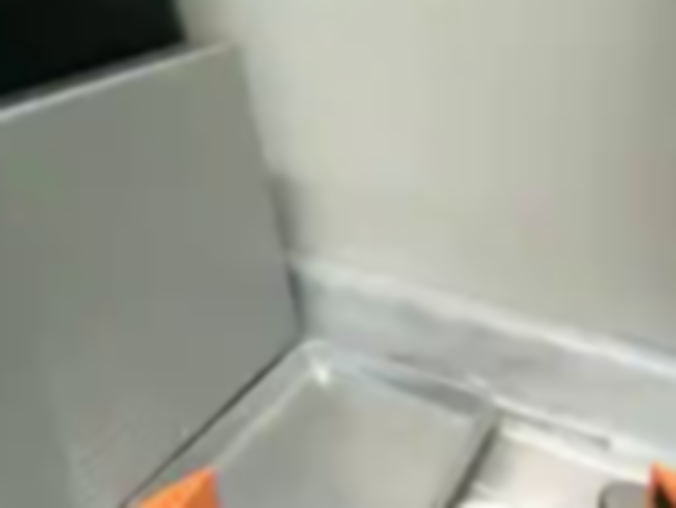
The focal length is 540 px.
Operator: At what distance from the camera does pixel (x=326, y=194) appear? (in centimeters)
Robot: 58.9 cm
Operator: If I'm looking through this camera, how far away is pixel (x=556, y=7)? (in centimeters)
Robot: 39.3 cm
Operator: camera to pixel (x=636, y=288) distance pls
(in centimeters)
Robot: 43.9 cm
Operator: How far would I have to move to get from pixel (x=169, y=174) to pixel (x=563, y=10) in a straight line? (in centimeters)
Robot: 30.1 cm
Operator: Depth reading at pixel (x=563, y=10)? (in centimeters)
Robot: 39.1 cm
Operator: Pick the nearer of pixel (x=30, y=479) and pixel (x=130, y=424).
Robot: Pixel (x=30, y=479)
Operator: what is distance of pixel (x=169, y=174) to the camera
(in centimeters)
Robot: 44.0 cm
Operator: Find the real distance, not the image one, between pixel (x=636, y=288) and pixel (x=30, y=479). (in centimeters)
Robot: 48.2 cm
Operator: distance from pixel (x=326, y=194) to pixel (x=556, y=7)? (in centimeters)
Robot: 27.6 cm
